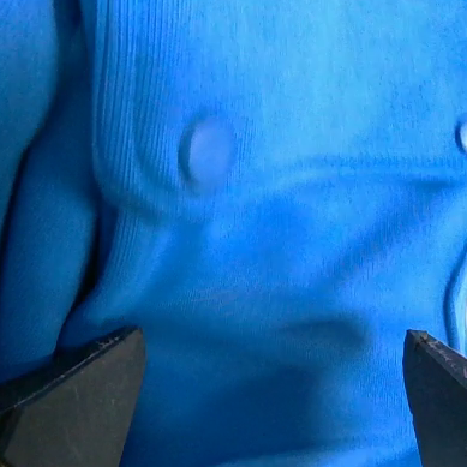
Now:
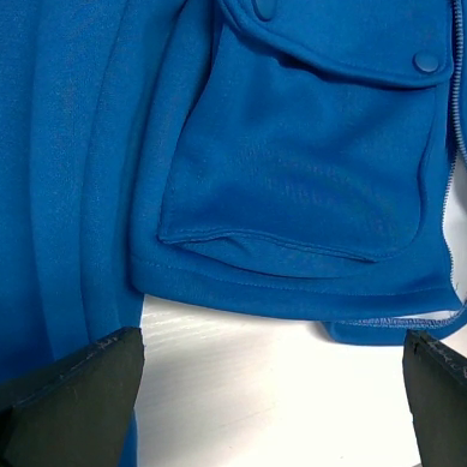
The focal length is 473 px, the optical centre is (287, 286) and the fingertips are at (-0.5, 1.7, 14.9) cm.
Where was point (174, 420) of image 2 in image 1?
out of view
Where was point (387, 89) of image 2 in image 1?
[411, 183]
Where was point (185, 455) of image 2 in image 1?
out of view
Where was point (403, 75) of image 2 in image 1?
[439, 161]
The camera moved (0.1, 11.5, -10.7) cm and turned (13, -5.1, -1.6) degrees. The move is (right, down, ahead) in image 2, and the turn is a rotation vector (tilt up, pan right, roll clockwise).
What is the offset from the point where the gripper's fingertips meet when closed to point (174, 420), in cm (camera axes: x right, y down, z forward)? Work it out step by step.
Match in image 1: out of view, so can't triangulate
Depth ~ 27.5 cm
Right of the camera = (x - centre x) * depth / focal length = (174 - 287) * 27.5 / 473 = -6.6 cm
Down from the camera = (y - centre y) * depth / focal length = (420 - 286) * 27.5 / 473 = 7.8 cm
Offset = (right, down, depth) - fingertips = (-6.6, 7.8, 27.5) - (-0.5, 1.7, 14.9) = (-6.1, 6.1, 12.6) cm
Would the fingertips close on that exact spot? no
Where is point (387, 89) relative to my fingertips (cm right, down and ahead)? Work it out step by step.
Match in image 1: (411, 183)
Lens distortion: small
Without the rotation = (411, 183) rotated by (-13, 5.1, 1.6) degrees = (455, 295)
Shift in y = 295 - 89 = 206 px
Pixels from centre = 295 - 286 = 9 px
Depth = (focal length * move down - pixels from centre * move ahead) / shift = (473 * 11.5 - 9 * (-10.7)) / 206 = (5439.5 - (-96.3)) / 206 = 5535.8 / 206 = 26.9 cm
Right of the camera = (x - centre x) * depth / focal length = (387 - 287) * 26.9 / 473 = 5.7 cm
Down from the camera = (y - centre y) * depth / focal length = (89 - 286) * 26.9 / 473 = -11.2 cm
Offset = (right, down, depth) - fingertips = (5.7, -11.2, 26.9) - (-0.5, 1.7, 14.9) = (6.2, -12.9, 12.0) cm
Would the fingertips close on that exact spot? no
